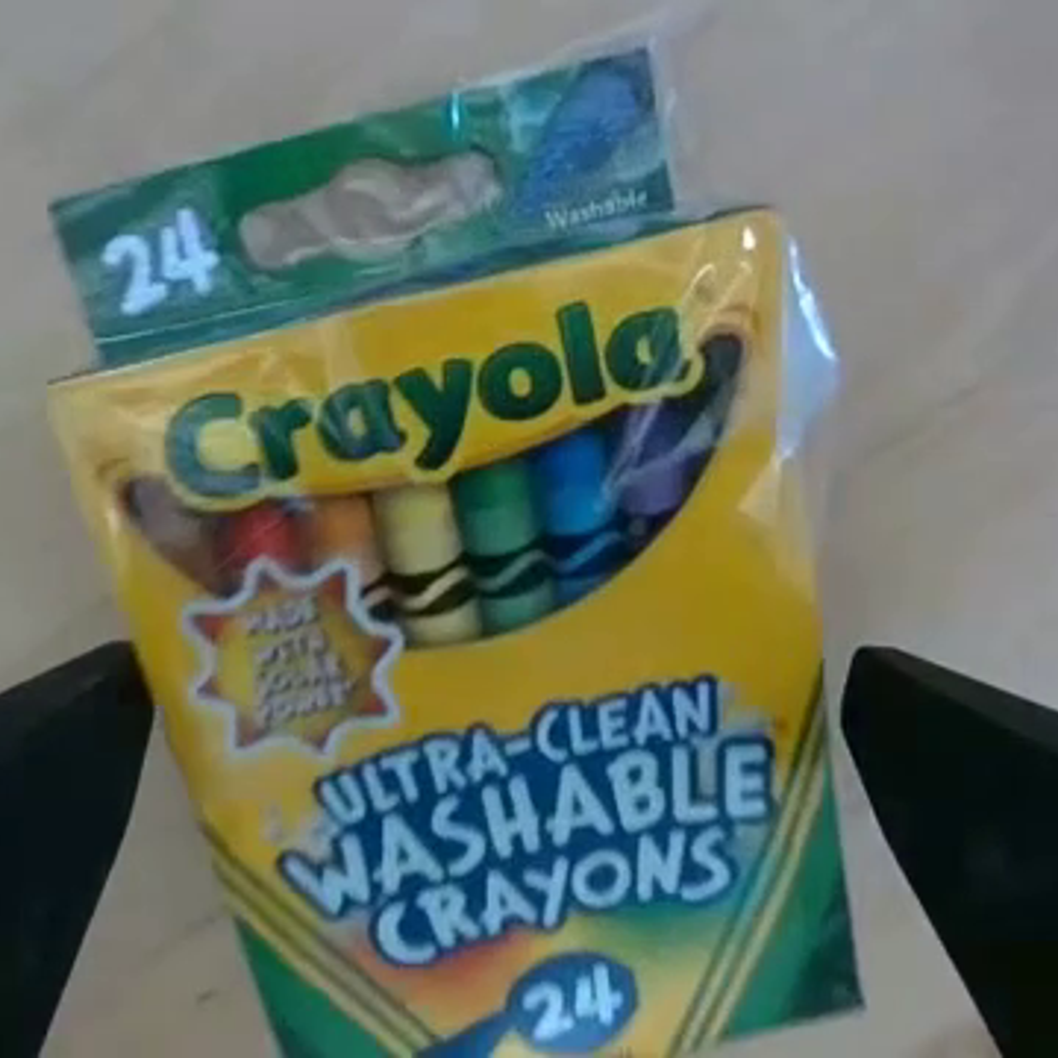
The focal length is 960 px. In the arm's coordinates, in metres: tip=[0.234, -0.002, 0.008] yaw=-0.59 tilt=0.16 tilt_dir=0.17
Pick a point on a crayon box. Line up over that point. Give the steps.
Crayon box: pixel (477, 589)
Spot straight below the gripper: (496, 704)
Offset right in the picture: about -0.004 m
Offset up in the picture: about 0.017 m
Picture right, in the arm's axes = (cos(yaw), sin(yaw)) = (cos(-0.59), sin(-0.59)) = (0.831, -0.556)
Picture up, in the arm's axes = (-sin(yaw), cos(yaw)) = (0.556, 0.831)
Move = offset right * picture right + offset up * picture up = -0.004 * (0.831, -0.556) + 0.017 * (0.556, 0.831) = (0.006, 0.016) m
Goal = tip + move = (0.234, -0.002) + (0.006, 0.016) = (0.240, 0.014) m
Length of the move = sqrt(0.006^2 + 0.016^2) = 0.017 m
Lined up to begin with (within 0.02 m)? 0.017 < 0.02, so yes
